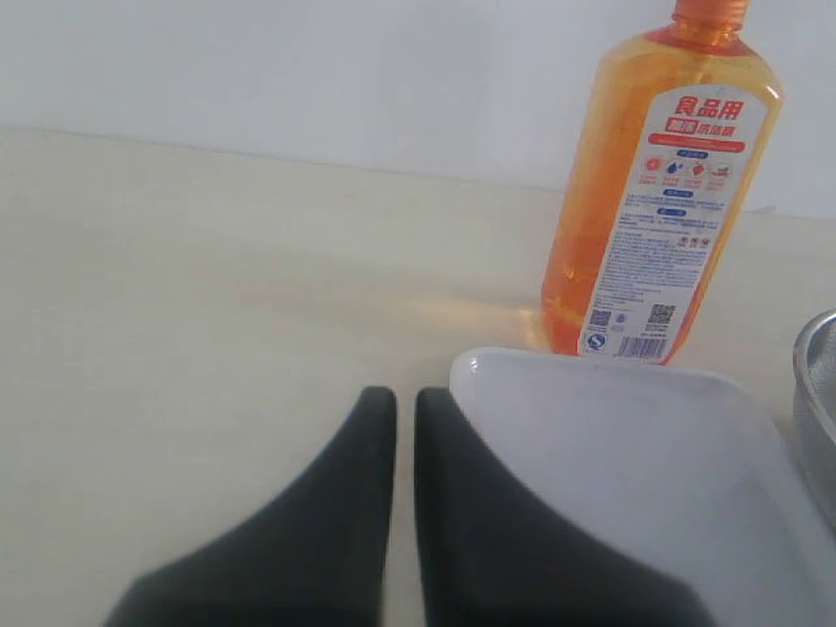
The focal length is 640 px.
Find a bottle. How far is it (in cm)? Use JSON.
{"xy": [686, 103], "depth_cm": 31.4}
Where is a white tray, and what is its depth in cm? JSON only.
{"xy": [662, 460], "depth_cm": 37.8}
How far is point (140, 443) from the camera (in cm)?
35.3
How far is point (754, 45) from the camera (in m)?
0.605
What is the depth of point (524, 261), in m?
0.567
